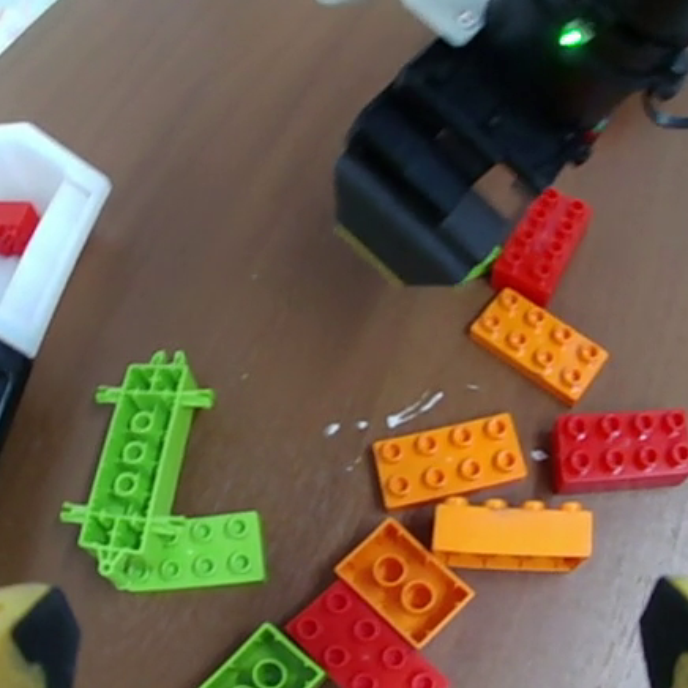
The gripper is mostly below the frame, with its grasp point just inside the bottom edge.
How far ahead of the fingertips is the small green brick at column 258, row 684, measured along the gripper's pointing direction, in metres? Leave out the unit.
0.08

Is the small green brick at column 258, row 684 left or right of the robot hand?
left

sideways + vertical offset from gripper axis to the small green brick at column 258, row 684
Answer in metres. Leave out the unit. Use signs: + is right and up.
(-0.03, -0.15)

